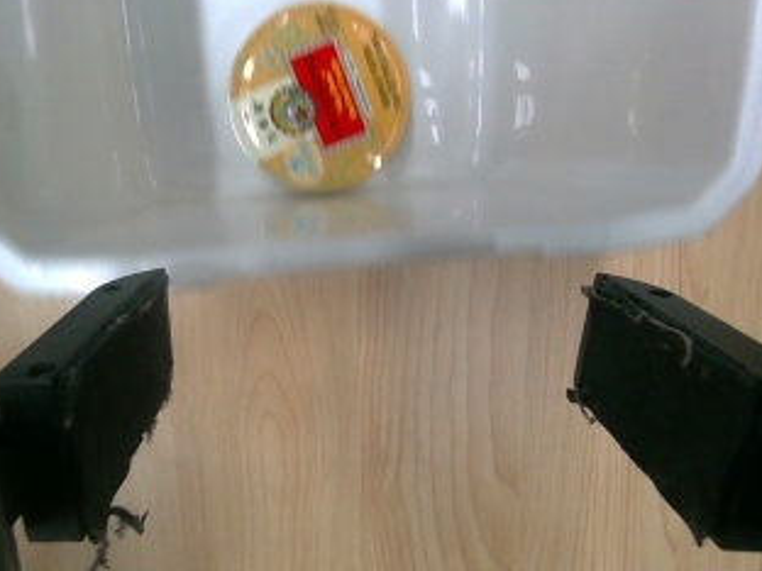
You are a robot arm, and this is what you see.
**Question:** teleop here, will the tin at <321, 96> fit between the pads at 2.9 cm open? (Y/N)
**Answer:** N.

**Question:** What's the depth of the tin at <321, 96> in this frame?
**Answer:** 21.0 cm.

